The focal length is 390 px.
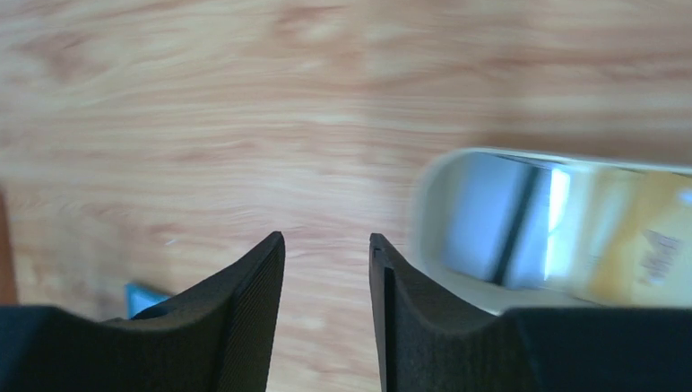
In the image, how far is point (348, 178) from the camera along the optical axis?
0.313 m

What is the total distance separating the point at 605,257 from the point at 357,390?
22.7 centimetres

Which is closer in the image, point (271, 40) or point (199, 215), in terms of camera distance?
point (271, 40)

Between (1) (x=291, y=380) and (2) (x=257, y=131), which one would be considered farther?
(1) (x=291, y=380)

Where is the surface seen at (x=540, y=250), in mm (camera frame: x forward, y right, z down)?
(256, 129, 36)

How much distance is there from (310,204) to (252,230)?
6.9cm

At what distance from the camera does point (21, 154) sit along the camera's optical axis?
494mm

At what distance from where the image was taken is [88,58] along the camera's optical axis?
16.29 inches

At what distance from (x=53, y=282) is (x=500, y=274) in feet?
1.833

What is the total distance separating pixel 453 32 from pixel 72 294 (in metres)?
0.546

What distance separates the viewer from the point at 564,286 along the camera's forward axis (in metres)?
0.254

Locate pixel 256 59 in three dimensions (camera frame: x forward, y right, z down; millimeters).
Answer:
(329, -77, -117)

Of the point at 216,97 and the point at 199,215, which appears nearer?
the point at 216,97

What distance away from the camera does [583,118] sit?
242 millimetres

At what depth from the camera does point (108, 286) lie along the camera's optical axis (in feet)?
1.519

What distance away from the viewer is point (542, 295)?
25.8cm

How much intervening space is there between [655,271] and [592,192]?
0.192ft

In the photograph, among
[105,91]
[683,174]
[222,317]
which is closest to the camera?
[222,317]

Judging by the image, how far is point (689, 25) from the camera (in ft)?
0.703

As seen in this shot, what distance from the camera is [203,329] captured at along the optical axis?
6.3 centimetres

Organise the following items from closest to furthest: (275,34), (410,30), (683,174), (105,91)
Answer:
(683,174) < (410,30) < (275,34) < (105,91)

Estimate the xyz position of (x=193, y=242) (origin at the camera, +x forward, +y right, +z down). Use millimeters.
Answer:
(394, -157, 48)

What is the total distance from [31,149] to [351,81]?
0.447 m
